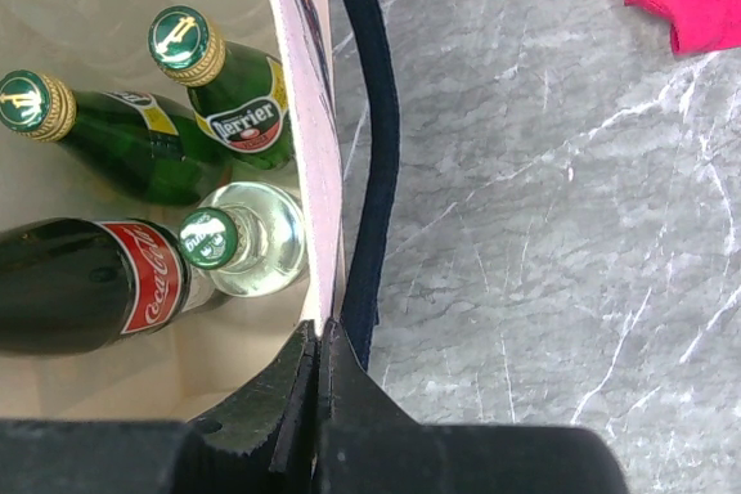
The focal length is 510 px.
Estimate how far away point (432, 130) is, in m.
0.369
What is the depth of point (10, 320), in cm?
17.4
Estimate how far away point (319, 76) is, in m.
0.159
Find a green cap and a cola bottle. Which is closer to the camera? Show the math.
Green cap: at (207, 229), depth ≈ 21.8 cm
Cola bottle: at (59, 286), depth ≈ 19.3 cm
Compare the depths: 19.3 < 21.8
Closer: cola bottle
